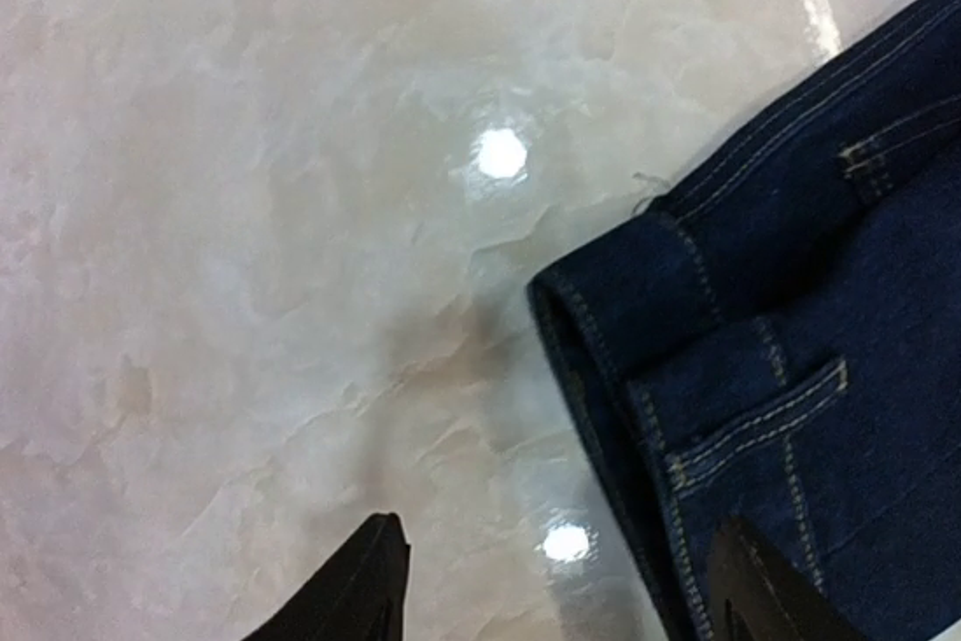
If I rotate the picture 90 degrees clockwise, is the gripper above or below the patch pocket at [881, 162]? above
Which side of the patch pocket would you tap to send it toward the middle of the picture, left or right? right
